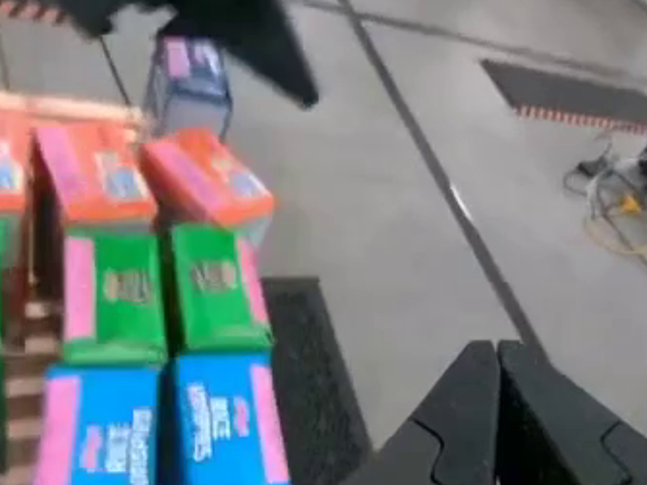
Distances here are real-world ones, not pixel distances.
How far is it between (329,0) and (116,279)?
335.3 cm

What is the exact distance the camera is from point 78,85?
2149mm

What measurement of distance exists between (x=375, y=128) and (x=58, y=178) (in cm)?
241.8

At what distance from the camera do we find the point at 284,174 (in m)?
2.273

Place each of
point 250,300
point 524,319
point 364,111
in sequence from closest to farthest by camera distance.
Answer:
1. point 250,300
2. point 524,319
3. point 364,111

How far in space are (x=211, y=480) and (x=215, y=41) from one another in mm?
202

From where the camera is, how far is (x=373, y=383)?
68.81 inches

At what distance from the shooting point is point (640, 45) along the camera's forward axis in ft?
16.213

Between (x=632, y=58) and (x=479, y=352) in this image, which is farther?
(x=632, y=58)

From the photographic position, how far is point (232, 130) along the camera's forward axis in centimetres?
235.7

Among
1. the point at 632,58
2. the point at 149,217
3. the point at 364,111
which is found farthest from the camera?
the point at 632,58

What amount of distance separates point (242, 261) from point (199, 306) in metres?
0.037

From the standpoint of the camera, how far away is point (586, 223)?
8.914 ft

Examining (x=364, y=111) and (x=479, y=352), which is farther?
(x=364, y=111)

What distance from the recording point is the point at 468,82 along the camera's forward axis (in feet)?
10.890

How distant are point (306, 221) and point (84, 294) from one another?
72.78 inches

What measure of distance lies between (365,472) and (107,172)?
314 mm

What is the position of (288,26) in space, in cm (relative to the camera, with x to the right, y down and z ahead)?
(-1.6, -10.6, 31.5)

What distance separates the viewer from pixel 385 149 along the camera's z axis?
8.511 ft

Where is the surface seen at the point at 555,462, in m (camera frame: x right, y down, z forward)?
(0.025, 0.024, 0.064)

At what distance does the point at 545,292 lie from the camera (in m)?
2.272

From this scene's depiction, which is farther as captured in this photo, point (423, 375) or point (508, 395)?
point (423, 375)

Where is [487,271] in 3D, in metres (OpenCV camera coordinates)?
(0.608, 0.107, 2.249)
